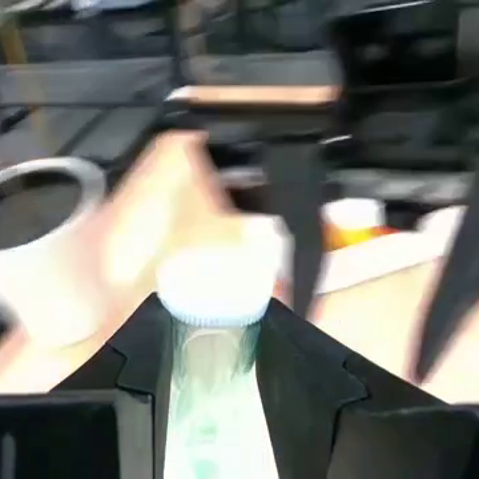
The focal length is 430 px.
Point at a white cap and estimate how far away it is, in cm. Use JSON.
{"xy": [213, 278], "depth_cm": 9.6}
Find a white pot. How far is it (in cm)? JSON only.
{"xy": [39, 274], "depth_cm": 33.5}
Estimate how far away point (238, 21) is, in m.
2.765
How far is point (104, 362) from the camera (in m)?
0.070
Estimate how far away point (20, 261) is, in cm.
31.9
